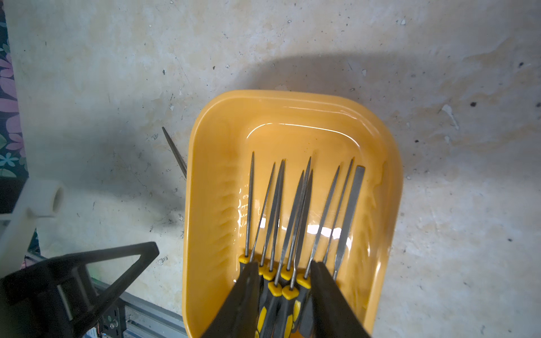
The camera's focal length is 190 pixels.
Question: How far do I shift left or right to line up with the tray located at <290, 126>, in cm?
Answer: Right 1.1 cm

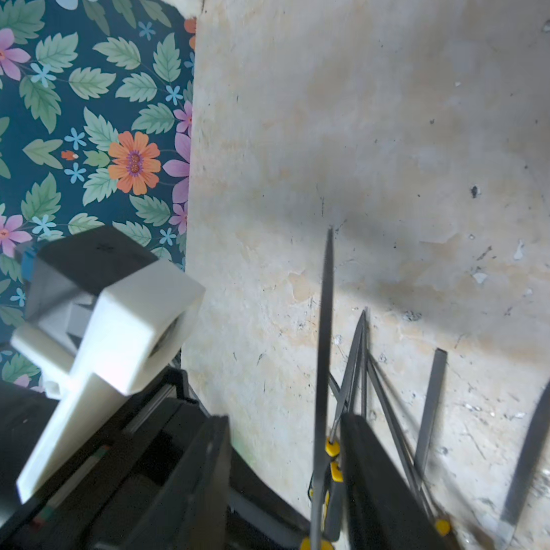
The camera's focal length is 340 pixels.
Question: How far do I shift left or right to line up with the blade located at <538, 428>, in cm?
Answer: Right 13.4 cm

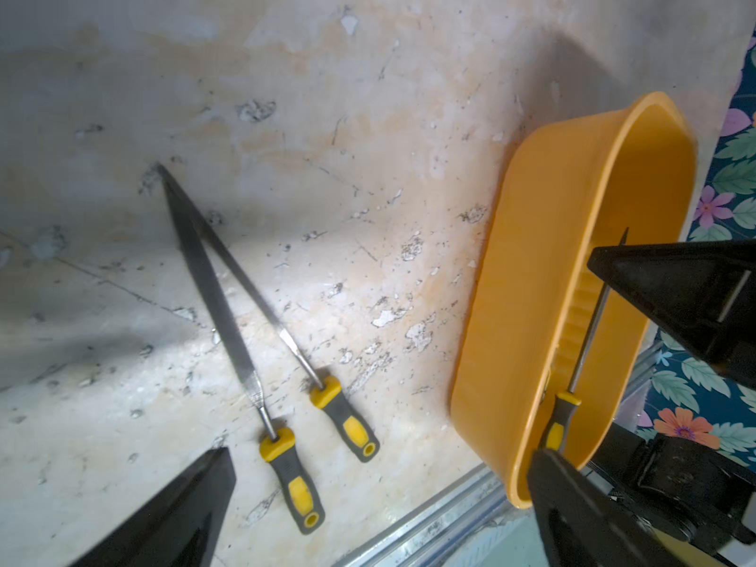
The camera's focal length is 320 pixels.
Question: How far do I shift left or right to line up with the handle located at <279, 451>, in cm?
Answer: Left 5.1 cm

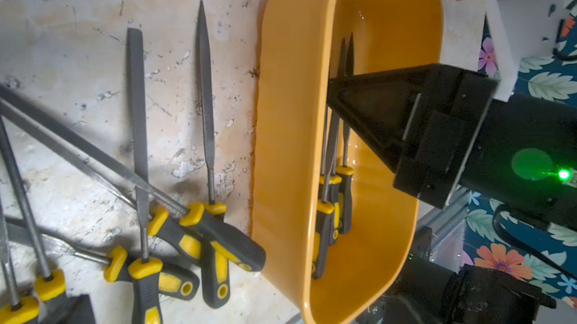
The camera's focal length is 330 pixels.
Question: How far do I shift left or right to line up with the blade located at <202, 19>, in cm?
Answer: Left 2.5 cm

